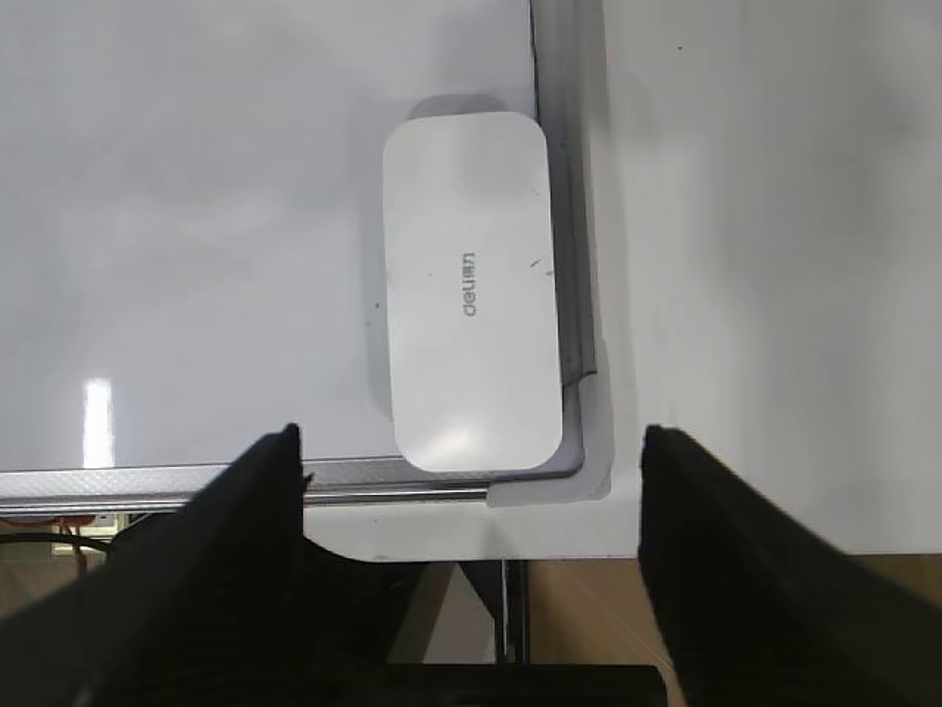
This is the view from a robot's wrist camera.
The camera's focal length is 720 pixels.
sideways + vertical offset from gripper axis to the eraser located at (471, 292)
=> right by 0.4 centimeters and down by 2.5 centimeters
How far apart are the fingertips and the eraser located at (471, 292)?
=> 15.0 centimeters
